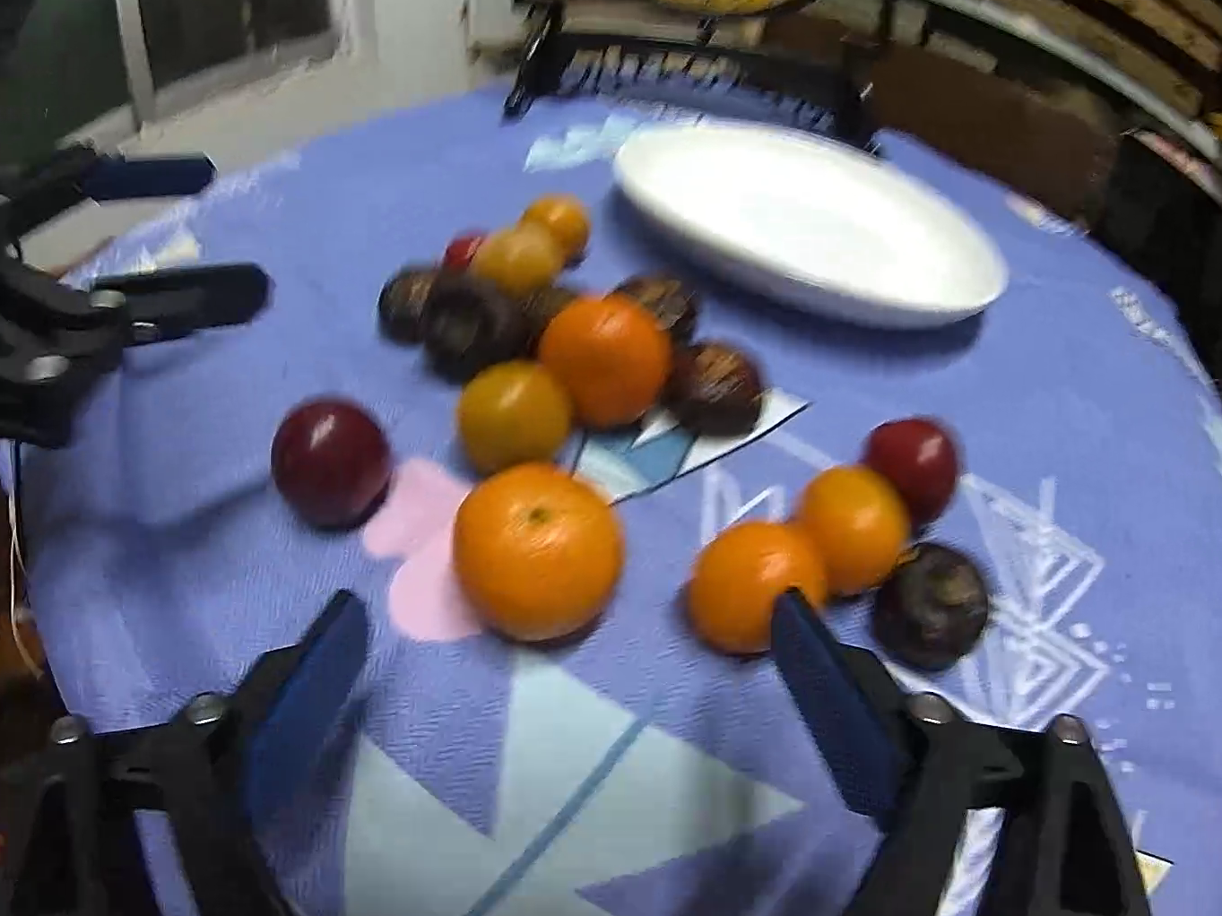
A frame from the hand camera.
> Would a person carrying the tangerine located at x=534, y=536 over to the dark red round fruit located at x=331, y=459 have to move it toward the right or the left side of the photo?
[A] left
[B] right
A
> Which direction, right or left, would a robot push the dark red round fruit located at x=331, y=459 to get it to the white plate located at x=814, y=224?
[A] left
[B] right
B
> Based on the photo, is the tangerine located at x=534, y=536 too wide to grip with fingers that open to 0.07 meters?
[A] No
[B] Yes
A
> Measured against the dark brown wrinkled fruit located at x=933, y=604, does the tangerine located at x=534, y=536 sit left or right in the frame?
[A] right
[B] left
B
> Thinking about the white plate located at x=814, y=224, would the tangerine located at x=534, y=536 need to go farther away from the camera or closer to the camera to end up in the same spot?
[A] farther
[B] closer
A
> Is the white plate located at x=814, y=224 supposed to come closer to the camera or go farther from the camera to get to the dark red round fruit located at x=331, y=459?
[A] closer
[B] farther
A
